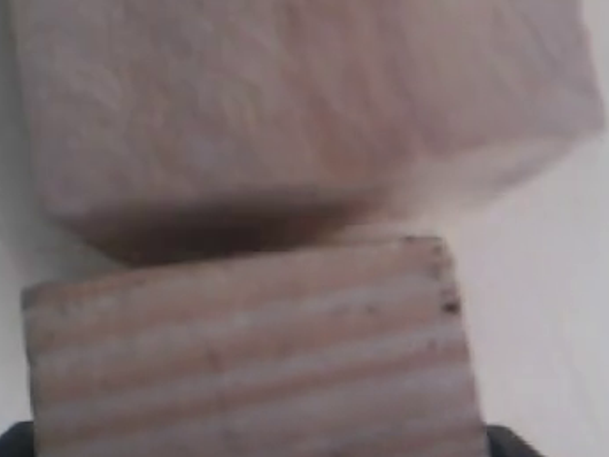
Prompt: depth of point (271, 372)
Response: The estimated depth of point (271, 372) from the camera is 9.4 cm.

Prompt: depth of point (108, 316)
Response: The estimated depth of point (108, 316) from the camera is 9.1 cm.

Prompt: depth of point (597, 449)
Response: The estimated depth of point (597, 449) from the camera is 14.5 cm.

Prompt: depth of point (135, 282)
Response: The estimated depth of point (135, 282) from the camera is 9.3 cm.

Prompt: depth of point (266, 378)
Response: The estimated depth of point (266, 378) from the camera is 9.3 cm.

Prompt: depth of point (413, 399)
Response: The estimated depth of point (413, 399) from the camera is 9.6 cm.

